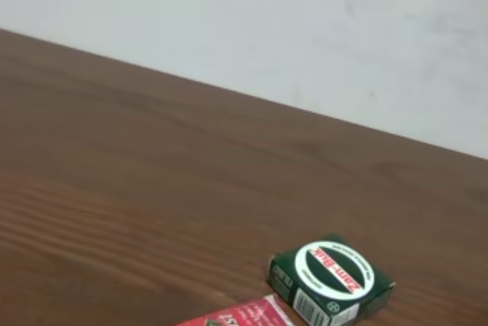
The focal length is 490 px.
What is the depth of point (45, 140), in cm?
42.3
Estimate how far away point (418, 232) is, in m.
0.449
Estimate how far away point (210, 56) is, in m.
0.580
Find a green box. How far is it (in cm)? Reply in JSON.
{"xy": [328, 281], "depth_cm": 32.3}
